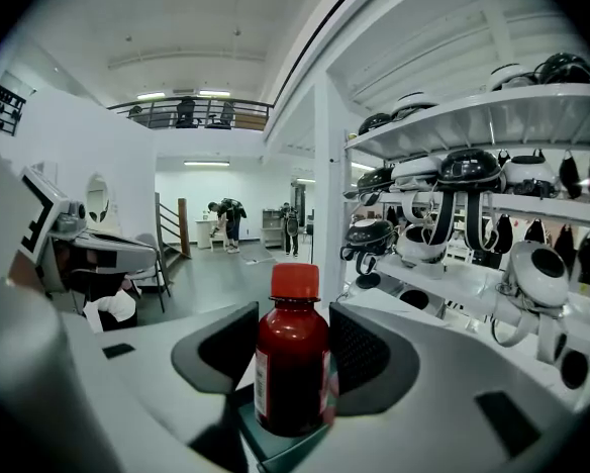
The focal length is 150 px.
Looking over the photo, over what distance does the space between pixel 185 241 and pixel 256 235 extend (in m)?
2.169

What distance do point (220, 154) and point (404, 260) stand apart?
4.291m

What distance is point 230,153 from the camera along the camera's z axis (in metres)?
3.288

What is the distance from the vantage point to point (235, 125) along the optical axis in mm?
3006

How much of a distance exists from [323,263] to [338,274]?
169mm

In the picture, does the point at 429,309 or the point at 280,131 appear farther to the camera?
the point at 280,131

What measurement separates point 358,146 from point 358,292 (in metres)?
1.080

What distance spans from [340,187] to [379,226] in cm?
42.7

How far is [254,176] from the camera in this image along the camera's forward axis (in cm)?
437.7

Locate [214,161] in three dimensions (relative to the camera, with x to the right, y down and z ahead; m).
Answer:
(-2.167, -2.018, 3.589)

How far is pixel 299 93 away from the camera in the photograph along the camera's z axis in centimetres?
144.8

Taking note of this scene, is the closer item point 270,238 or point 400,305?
point 400,305

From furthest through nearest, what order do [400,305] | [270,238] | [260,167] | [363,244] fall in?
[270,238], [260,167], [363,244], [400,305]

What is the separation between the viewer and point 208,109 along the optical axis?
2.618 m

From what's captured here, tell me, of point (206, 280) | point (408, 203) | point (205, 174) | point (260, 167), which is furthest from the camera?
point (260, 167)

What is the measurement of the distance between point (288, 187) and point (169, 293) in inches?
170.30

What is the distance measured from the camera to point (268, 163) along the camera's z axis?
4472mm

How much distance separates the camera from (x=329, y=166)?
3.645 feet

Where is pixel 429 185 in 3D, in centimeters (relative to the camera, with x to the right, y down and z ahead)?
(67.2, -24.9, 59.5)

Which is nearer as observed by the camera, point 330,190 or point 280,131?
point 330,190

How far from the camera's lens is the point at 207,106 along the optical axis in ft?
8.474

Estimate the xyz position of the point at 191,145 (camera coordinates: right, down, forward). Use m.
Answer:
(-2.350, -2.057, 2.754)

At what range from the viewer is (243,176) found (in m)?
4.257
